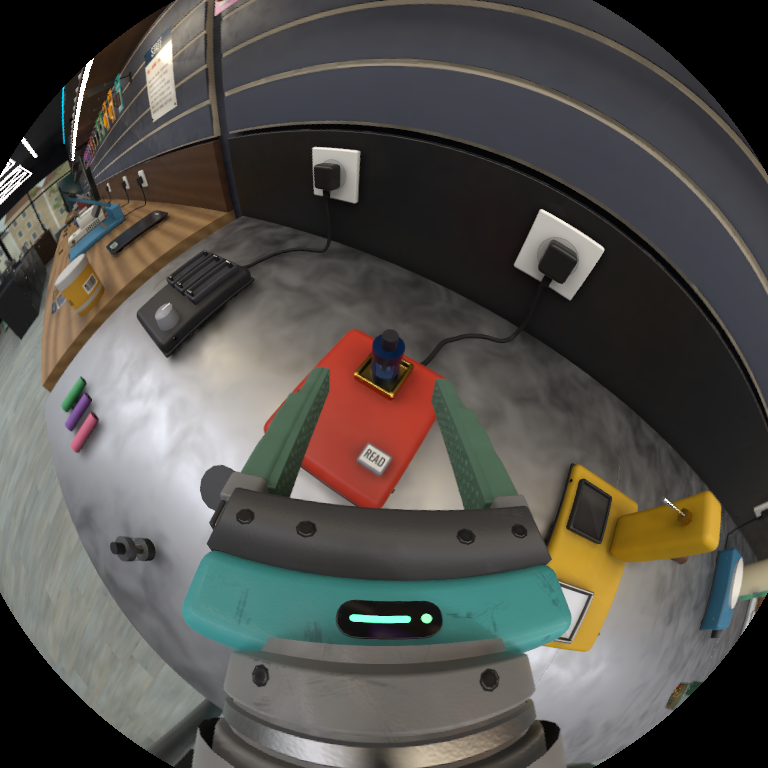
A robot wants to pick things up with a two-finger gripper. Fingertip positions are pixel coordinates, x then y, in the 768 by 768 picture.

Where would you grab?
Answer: [[68, 435], [95, 393]]

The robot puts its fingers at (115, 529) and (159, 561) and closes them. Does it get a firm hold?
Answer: Yes

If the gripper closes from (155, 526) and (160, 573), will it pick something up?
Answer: No

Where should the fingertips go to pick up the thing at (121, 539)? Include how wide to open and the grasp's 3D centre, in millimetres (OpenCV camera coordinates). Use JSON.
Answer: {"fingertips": [[132, 526], [140, 571]], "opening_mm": 46, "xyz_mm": [-240, 160, 135]}

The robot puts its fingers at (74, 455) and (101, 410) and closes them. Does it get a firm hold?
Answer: Yes

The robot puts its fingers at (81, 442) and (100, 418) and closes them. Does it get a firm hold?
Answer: No

